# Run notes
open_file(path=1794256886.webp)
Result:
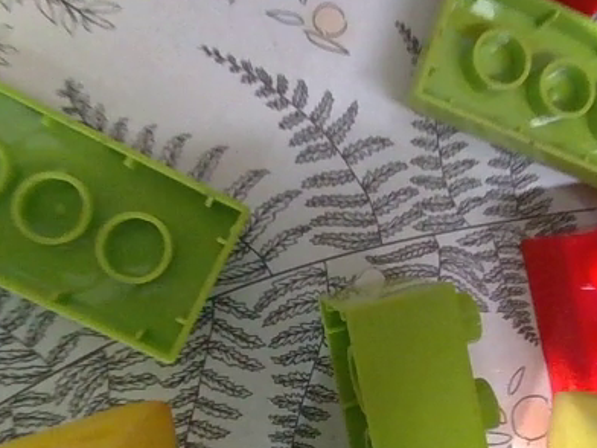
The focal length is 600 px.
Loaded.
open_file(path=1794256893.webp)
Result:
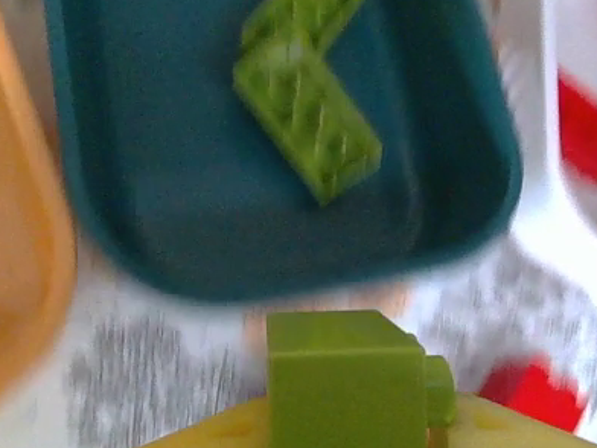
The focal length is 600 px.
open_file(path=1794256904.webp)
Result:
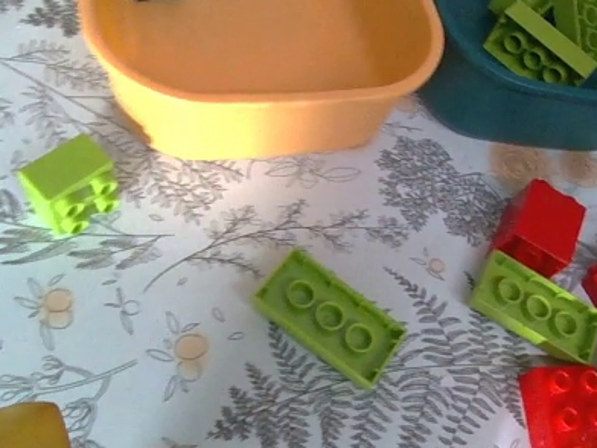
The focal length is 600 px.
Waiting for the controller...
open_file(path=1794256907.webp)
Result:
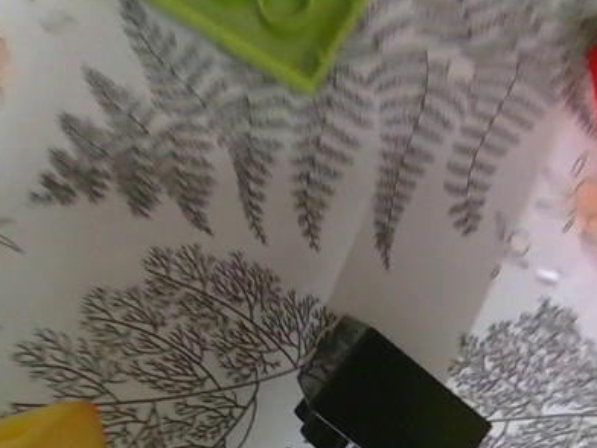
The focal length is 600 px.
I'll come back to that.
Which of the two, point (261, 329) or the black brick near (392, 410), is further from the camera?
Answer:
Point (261, 329).
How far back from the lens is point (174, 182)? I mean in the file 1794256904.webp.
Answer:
29.1 cm.
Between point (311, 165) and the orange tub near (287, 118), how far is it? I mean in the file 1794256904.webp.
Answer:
5.5 cm.
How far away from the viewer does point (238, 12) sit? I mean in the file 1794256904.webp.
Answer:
34.4 cm.
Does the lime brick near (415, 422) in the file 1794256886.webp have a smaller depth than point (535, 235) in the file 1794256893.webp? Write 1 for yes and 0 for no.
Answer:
1
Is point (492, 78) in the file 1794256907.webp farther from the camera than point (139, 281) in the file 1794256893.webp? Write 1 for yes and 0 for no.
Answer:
0
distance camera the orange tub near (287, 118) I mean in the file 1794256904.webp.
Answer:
25.9 cm.
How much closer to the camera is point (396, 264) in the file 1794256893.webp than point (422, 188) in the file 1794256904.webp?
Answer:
11.5 cm.
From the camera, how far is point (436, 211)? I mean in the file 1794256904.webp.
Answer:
31.2 cm.
